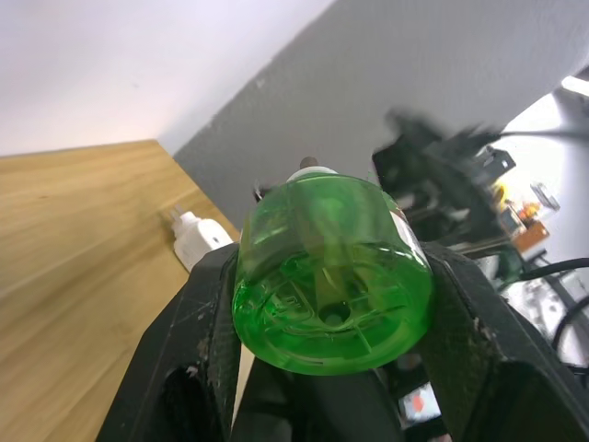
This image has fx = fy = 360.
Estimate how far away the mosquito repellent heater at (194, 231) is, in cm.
41.4
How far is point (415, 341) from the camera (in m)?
0.081
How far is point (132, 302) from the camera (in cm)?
30.4
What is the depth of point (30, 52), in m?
0.221
